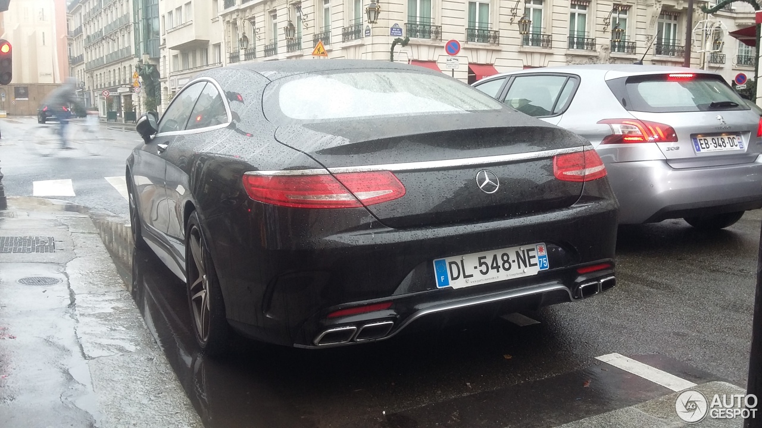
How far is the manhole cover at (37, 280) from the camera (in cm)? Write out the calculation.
Endpoints: (18, 281), (61, 281)
Real size: about 29.7 cm
Apparent size = 61 - 18 = 43 px
Focal length: about 730 px
Distance from the camera = focal length * real size / apparent size = 730 * 29.7 / 43 = 504.2 cm
